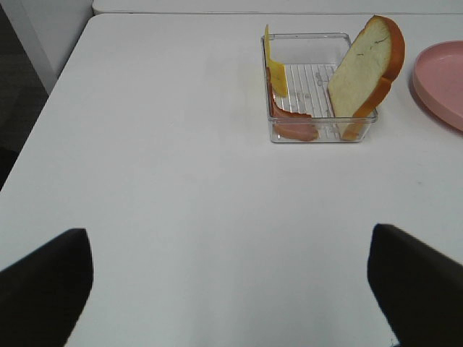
How far sideways must you move the gripper to be aligned with the bread slice at (359, 84)?
Answer:
Roughly 16.5 cm to the right.
remaining gripper advance to the bread slice at (359, 84)?
Answer:
34.5 cm in the pointing direction.
